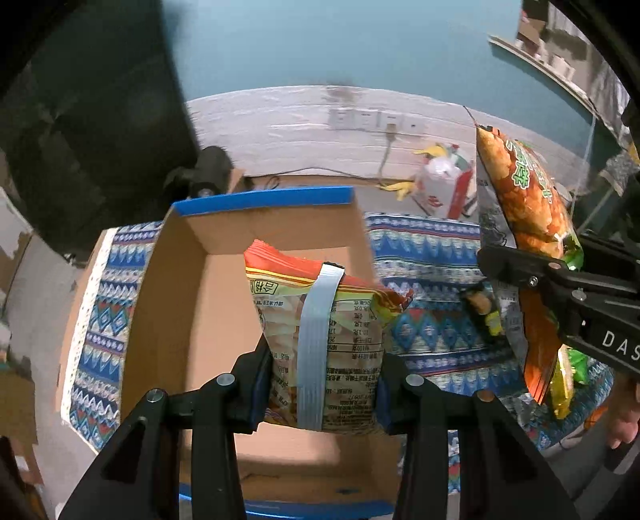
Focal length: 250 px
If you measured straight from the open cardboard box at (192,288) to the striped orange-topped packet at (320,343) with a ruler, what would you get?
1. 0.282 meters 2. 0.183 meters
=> 1
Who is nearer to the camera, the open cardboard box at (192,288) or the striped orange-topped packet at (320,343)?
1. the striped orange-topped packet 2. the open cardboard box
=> 1
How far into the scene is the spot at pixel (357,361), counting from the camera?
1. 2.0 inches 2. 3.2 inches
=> 2
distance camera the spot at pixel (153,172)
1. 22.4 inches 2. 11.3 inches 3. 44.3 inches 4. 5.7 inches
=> 1
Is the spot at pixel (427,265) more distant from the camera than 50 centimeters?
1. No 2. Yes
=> 1
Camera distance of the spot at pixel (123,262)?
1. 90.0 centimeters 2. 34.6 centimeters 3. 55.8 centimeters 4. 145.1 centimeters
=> 2
